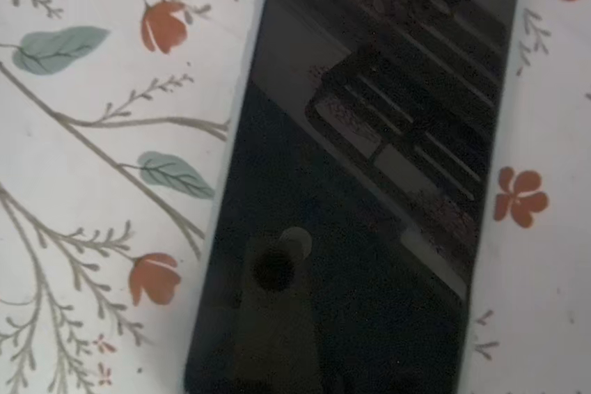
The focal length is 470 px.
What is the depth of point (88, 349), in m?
0.14
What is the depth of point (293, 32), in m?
0.14
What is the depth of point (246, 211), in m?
0.13
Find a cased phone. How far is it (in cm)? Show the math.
Pixel: (353, 188)
Edge pixels: (230, 156), (486, 209)
Size in the image = √((486 − 230)² + (209 − 156)²) = 261 px
Physical size ≈ 7.1 cm
Depth = focal length × physical size / size in the image = 470 × 7.1 / 261 = 12.8 cm
